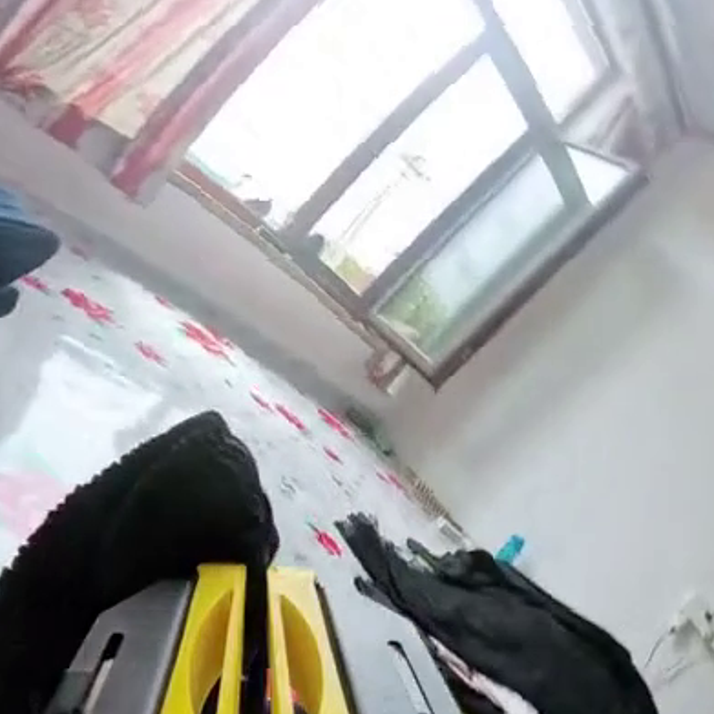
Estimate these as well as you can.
**Is the camera more than 4 metres away from the surface at (616, 607)?**
nope

**Camera-wise, the surface at (523, 694) or the surface at (232, 280), which is closer?**
the surface at (523, 694)

**How long would a straight line from the surface at (523, 694) to the surface at (433, 508) be?**
1.70 metres

